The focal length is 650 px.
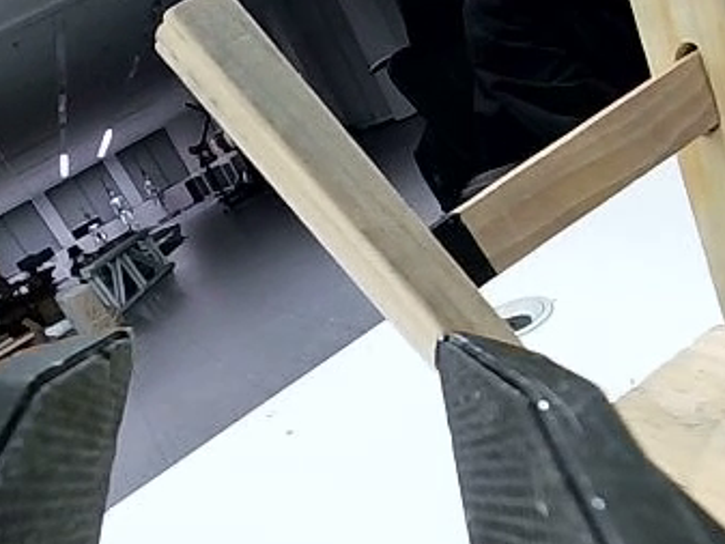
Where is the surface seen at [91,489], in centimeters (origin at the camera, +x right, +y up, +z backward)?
(-3.5, -2.8, -7.9)

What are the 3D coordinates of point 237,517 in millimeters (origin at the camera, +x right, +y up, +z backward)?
(-77, -152, -389)

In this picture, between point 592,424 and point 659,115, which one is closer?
point 592,424

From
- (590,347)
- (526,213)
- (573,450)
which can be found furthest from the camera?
(590,347)

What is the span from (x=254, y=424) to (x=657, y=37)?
37.5 centimetres

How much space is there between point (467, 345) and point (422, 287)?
0.351ft

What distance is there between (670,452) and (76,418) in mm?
230

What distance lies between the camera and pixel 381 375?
1.578 ft

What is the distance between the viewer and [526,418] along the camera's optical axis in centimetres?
7.0

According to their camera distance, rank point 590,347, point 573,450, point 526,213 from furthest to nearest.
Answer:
point 590,347
point 526,213
point 573,450

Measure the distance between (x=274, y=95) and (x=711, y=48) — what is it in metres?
0.151

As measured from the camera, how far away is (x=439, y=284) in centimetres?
19.8

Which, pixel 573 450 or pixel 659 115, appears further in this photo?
pixel 659 115

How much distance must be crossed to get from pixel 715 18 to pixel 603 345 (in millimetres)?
197

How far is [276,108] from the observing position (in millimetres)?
187

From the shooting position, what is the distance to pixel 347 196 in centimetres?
19.1

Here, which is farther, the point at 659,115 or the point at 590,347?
the point at 590,347

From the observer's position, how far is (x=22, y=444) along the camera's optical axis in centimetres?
6.2

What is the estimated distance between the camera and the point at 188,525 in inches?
15.99

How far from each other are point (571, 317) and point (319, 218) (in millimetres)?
280

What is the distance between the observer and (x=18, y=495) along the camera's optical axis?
6.0 centimetres

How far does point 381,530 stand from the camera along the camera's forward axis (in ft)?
1.037

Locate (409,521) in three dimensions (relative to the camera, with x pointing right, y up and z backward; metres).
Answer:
(0.023, -0.122, -0.314)
